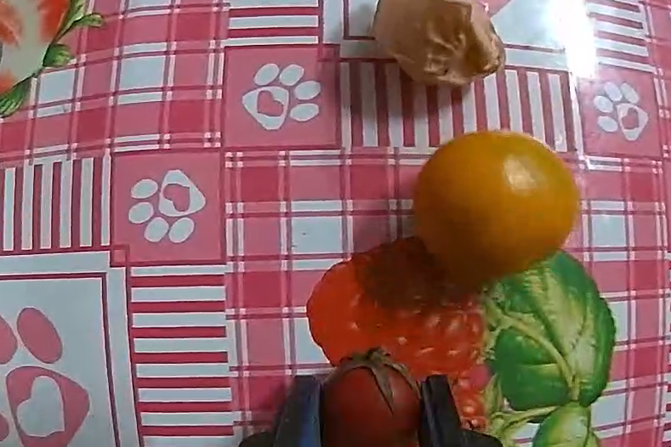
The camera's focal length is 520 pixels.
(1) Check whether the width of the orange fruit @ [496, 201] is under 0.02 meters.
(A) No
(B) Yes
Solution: (A) No
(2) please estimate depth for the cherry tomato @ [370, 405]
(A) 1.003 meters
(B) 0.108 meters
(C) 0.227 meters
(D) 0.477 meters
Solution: (B) 0.108 meters
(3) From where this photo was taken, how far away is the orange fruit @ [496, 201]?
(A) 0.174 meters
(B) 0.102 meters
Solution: (B) 0.102 meters
